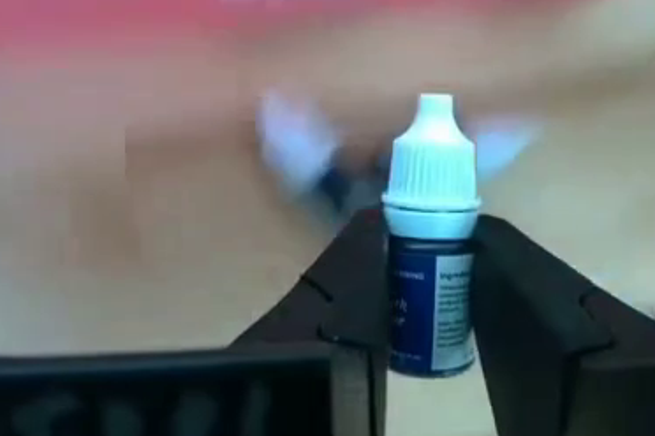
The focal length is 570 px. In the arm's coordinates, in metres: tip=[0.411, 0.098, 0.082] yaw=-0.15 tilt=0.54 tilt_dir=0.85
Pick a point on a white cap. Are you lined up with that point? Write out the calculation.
White cap: at (432, 201)
Spot straight below the gripper: (352, 221)
Offset right in the image ≈ -0.008 m (as if seen from straight overhead; perspective puts the point's pixel right of the landing spot)
Offset up in the image ≈ 0.007 m
Image right, in the arm's axes = (cos(yaw), sin(yaw)) = (cos(-0.15), sin(-0.15)) = (0.989, -0.149)
Image up, in the arm's axes = (-sin(yaw), cos(yaw)) = (0.149, 0.989)
Move = offset right * image right + offset up * image up = -0.008 * (0.989, -0.149) + 0.007 * (0.149, 0.989) = (-0.007, 0.008) m
Target = tip + move = (0.411, 0.098) + (-0.007, 0.008) = (0.404, 0.106) m
Distance to move = sqrt((-0.007)^2 + 0.008^2) = 0.011 m
Lined up (within 0.02 m)? 0.011 < 0.02, so yes
